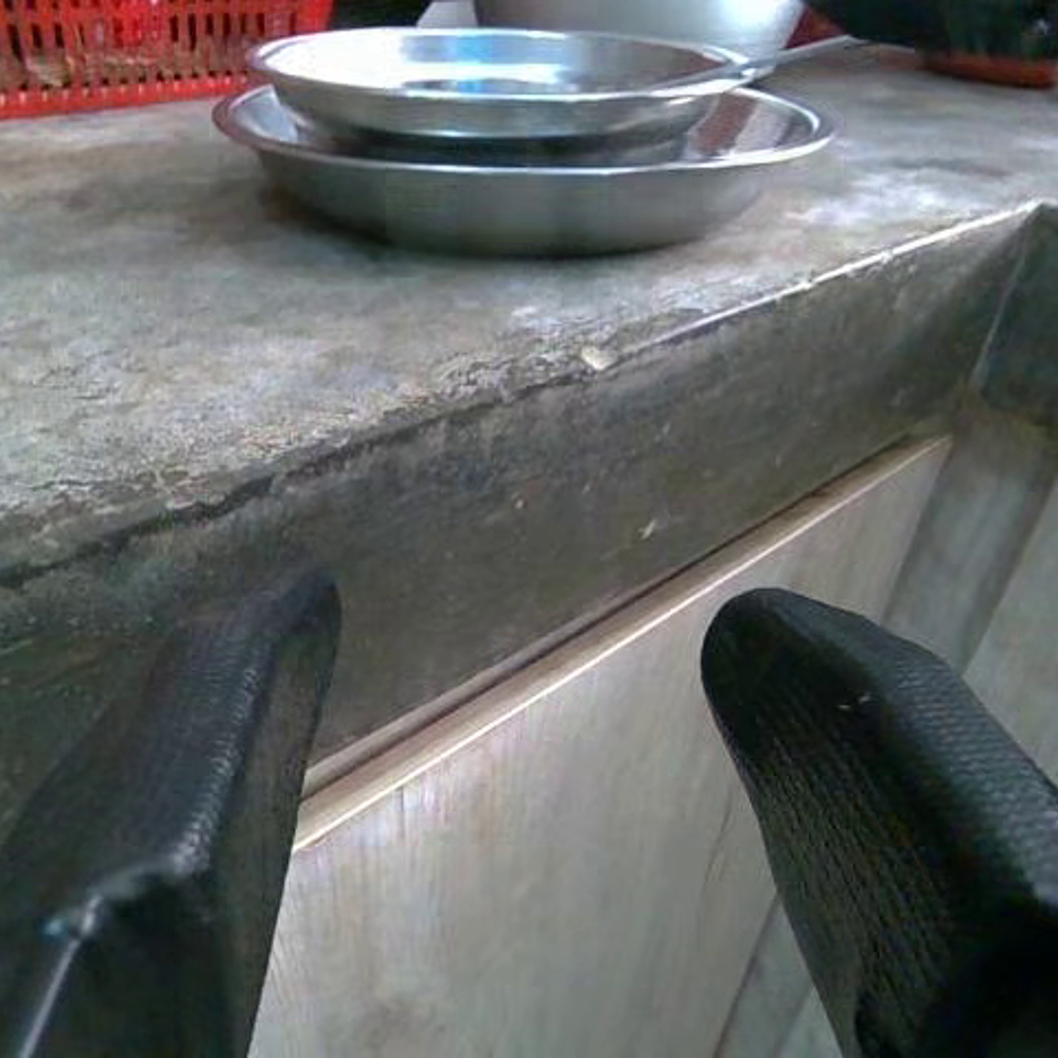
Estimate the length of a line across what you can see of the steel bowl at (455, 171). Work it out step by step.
True size ≈ 14.3 cm
Endpoints: (267, 171), (779, 171)
Size in the image = 779 - 267 = 512 px
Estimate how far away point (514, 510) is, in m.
0.197
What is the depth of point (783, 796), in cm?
8.4
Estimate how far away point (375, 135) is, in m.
0.224
